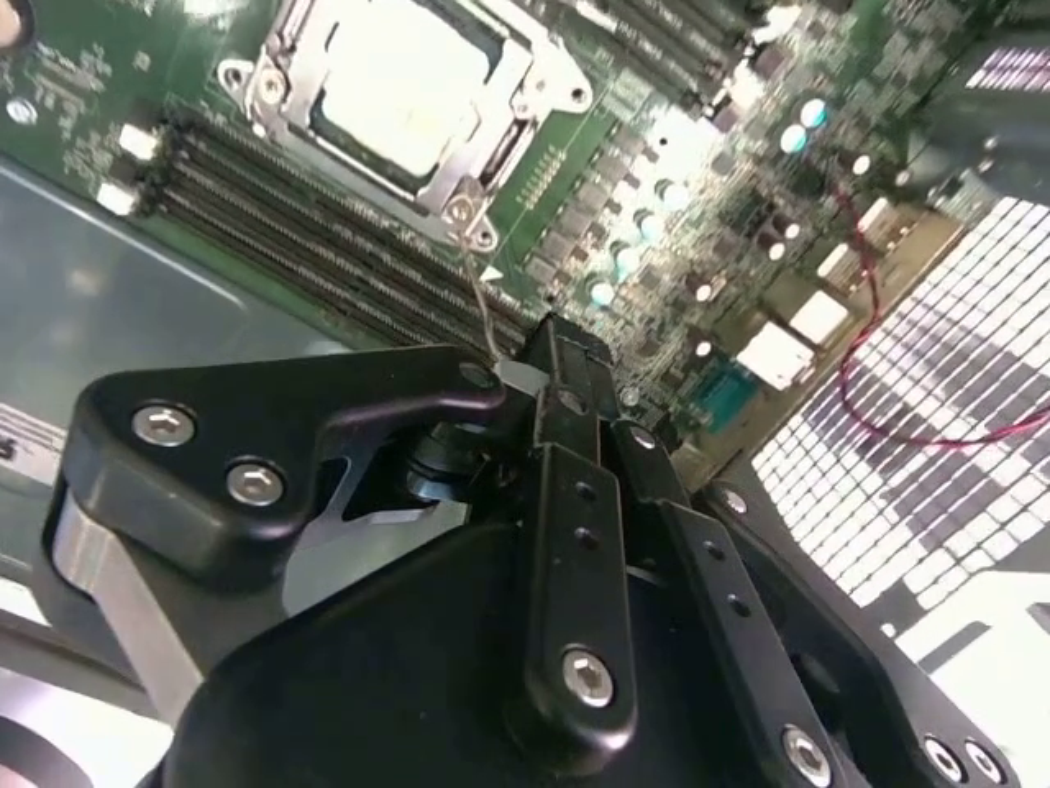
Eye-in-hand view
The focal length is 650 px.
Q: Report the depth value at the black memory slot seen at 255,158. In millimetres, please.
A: I'd say 215 millimeters.
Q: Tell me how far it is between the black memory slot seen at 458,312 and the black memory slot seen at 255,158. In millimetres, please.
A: Close to 86 millimeters.
